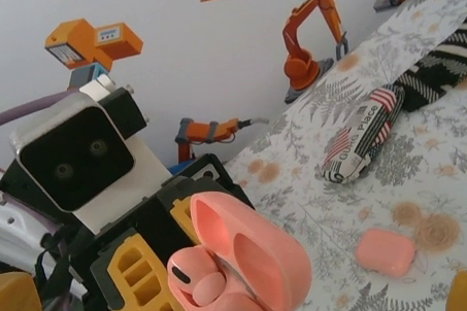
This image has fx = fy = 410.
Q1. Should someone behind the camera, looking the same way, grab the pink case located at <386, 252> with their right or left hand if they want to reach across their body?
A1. left

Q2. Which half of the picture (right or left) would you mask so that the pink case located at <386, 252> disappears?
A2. right

